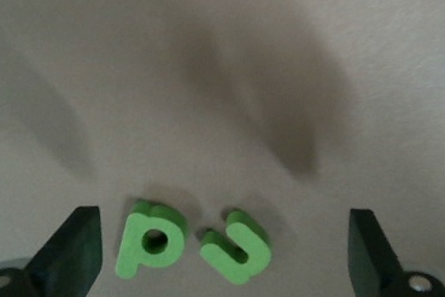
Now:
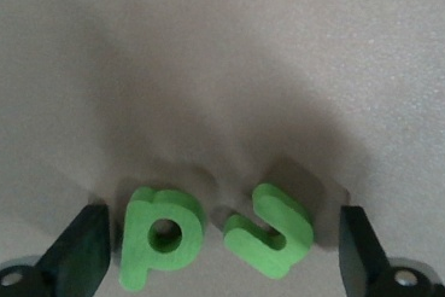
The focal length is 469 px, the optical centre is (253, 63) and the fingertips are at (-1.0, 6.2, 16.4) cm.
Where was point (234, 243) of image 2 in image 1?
[208, 254]
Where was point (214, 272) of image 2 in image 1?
[189, 273]
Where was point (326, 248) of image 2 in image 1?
[280, 265]
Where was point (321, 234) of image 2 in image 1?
[277, 254]
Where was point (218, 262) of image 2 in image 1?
[194, 266]
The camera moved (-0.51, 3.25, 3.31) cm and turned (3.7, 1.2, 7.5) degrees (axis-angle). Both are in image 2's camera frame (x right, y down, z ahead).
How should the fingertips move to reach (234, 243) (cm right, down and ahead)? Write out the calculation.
In image 1: (208, 254)
Lens distortion: small
With the camera's turn undone = (208, 254) rotated by (-3.7, -1.2, -7.5) degrees = (225, 296)
Parallax in y = 296 - 243 = 53 px
Pixels from centre = 296 - 63 = 233 px
Depth = (focal length * move down - pixels from centre * move ahead) / parallax = (469 * 3.25 - 233 * 3.31) / 53 = (1524.25 - 771.23) / 53 = 753.02 / 53 = 14.2 cm
Right of the camera = (x - centre x) * depth / focal length = (234 - 253) * 14.2 / 469 = -0.6 cm
Down from the camera = (y - centre y) * depth / focal length = (243 - 63) * 14.2 / 469 = 5.4 cm
Offset = (right, down, depth) - fingertips = (-0.6, 5.4, 14.2) - (-1.0, 6.2, 16.4) = (0.4, -0.8, -2.2) cm
Between the fingers? yes
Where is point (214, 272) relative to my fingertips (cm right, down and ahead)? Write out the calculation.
In image 1: (189, 273)
Lens distortion: small
With the camera's turn undone = (189, 273) rotated by (-3.7, -1.2, -7.5) degrees = (208, 319)
Parallax in y = 319 - 272 = 47 px
Pixels from centre = 319 - 63 = 256 px
Depth = (focal length * move down - pixels from centre * move ahead) / parallax = (469 * 3.25 - 256 * 3.31) / 47 = (1524.25 - 847.36) / 47 = 676.89 / 47 = 14.4 cm
Right of the camera = (x - centre x) * depth / focal length = (214 - 253) * 14.4 / 469 = -1.2 cm
Down from the camera = (y - centre y) * depth / focal length = (272 - 63) * 14.4 / 469 = 6.4 cm
Offset = (right, down, depth) - fingertips = (-1.2, 6.4, 14.4) - (-1.0, 6.2, 16.4) = (-0.2, 0.2, -2.0) cm
Between the fingers? yes
